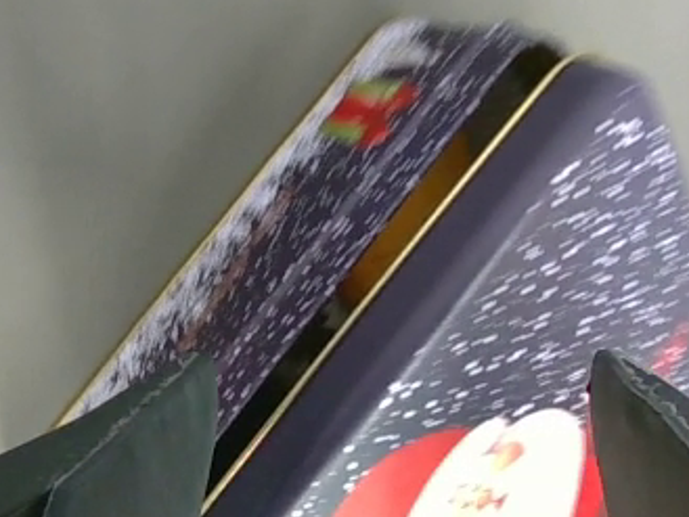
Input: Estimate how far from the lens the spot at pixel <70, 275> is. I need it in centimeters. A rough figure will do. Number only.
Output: 20
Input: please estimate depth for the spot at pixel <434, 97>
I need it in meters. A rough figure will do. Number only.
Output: 0.19
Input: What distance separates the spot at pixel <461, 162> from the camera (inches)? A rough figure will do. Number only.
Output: 7
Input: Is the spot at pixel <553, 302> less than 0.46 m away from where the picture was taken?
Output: Yep.
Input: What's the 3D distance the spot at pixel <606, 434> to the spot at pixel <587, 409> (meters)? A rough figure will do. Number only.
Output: 0.08
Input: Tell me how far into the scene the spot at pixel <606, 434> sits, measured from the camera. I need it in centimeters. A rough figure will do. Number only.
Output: 13
